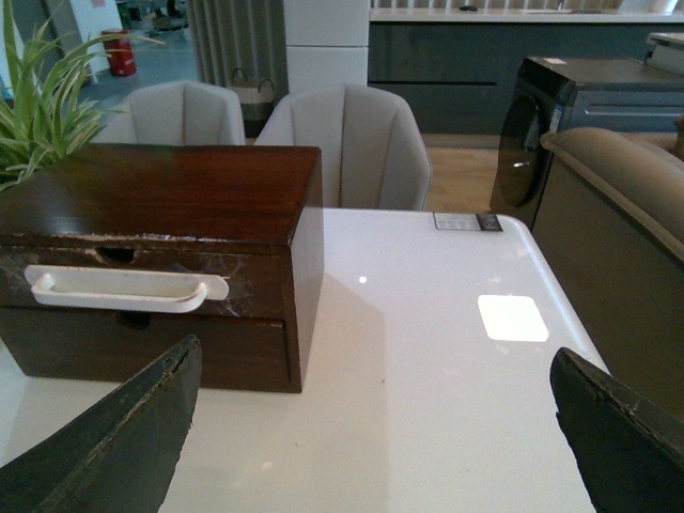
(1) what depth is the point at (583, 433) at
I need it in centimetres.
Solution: ~8.7 centimetres
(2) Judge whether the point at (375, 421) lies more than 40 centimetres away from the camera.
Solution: yes
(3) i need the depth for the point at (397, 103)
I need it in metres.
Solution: ~1.140 metres
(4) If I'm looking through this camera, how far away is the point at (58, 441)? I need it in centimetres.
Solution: ~6.6 centimetres
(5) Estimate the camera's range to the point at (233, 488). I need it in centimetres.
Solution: ~41.8 centimetres
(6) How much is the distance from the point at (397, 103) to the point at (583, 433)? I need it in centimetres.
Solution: ~115.3 centimetres
